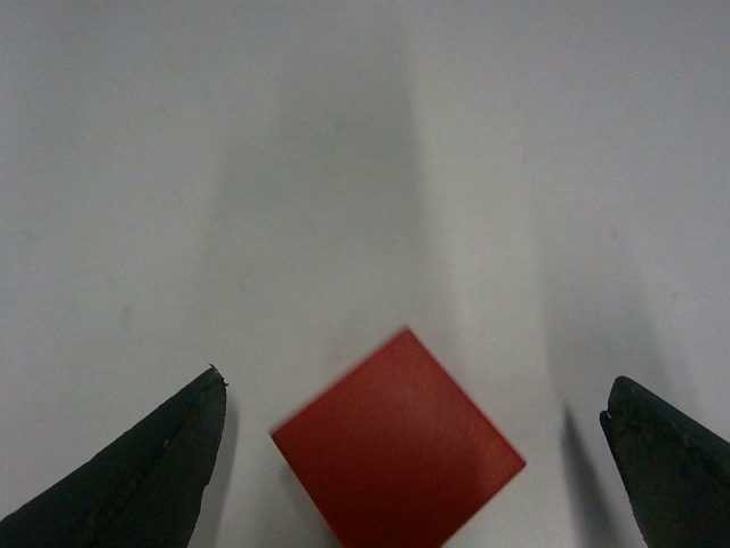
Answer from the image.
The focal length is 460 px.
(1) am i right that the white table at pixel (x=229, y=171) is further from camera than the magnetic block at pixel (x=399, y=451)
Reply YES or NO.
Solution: YES
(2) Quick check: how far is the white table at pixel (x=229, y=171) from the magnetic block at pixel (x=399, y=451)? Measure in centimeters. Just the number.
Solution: 10.0
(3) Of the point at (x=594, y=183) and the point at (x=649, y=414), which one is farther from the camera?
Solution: point at (x=594, y=183)
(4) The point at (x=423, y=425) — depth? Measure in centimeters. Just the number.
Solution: 8.5
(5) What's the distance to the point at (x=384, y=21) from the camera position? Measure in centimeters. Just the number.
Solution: 16.8
